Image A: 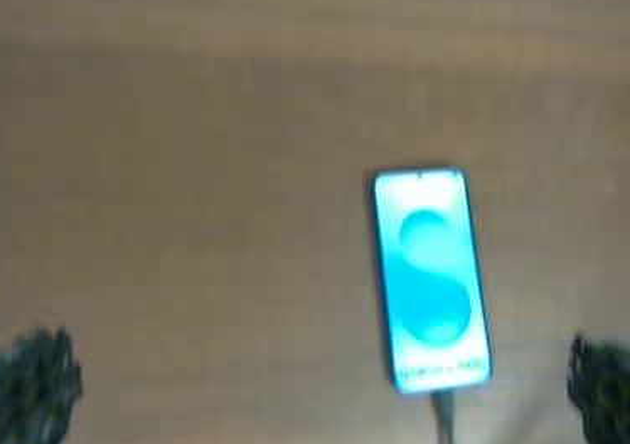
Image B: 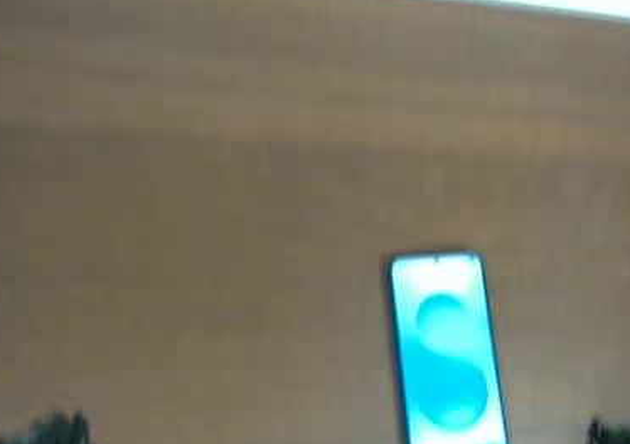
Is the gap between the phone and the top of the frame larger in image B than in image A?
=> yes
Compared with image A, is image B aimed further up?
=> yes
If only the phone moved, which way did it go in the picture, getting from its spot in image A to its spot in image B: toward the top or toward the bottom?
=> toward the bottom
